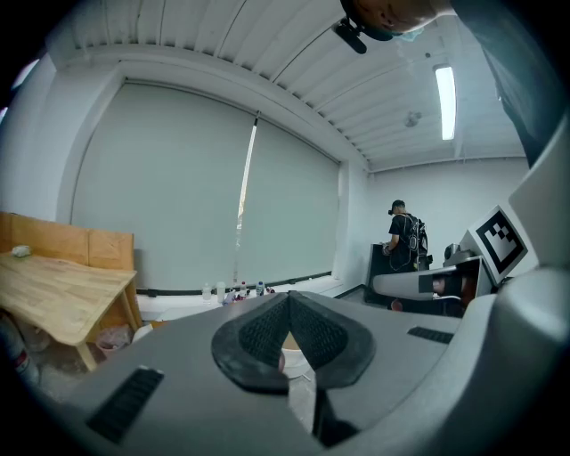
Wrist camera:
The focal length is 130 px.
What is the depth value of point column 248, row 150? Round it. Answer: 1.4 m
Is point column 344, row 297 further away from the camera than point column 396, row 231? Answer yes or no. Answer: yes
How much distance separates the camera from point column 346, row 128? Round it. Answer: 2.0 m
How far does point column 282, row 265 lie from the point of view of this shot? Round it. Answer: 1.7 m
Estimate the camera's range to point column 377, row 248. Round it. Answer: 2.2 m
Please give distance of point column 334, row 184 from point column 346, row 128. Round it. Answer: 1.1 m
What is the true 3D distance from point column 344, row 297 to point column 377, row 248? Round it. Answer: 1.1 m
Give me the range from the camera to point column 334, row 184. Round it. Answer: 2.4 m
